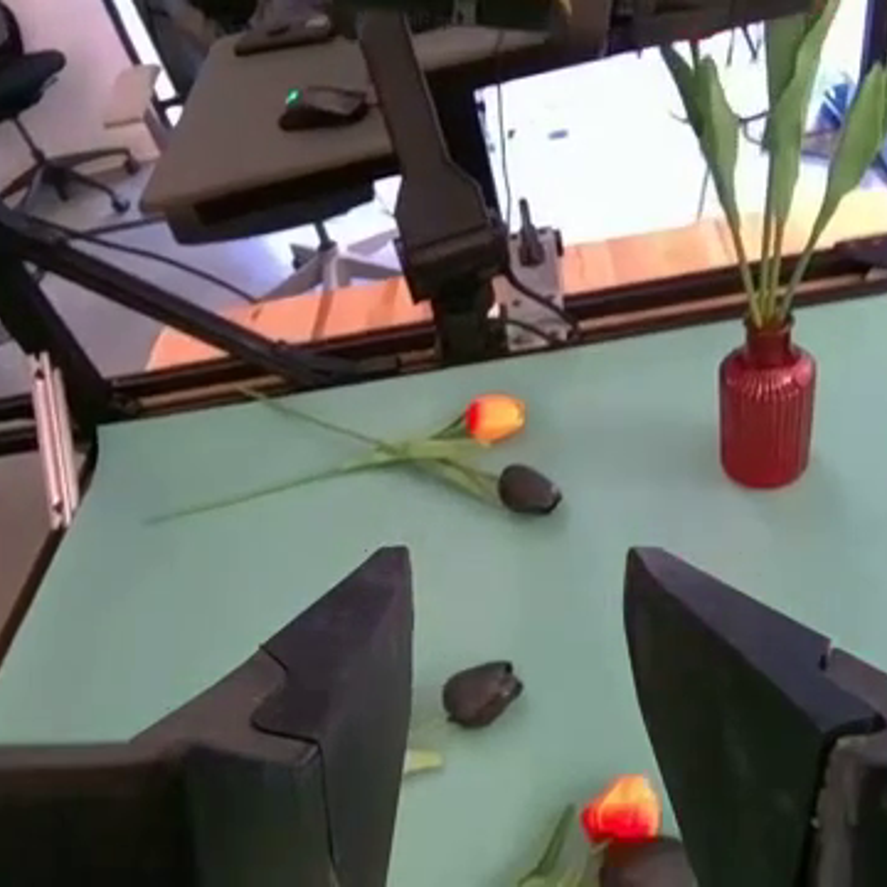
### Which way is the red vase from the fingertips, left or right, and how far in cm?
17.9 cm to the right

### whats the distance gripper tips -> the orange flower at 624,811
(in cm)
around 34.2 cm

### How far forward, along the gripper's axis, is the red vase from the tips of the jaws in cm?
around 38.7 cm

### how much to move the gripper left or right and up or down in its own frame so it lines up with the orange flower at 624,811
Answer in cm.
7.0 cm to the right; 25.8 cm down

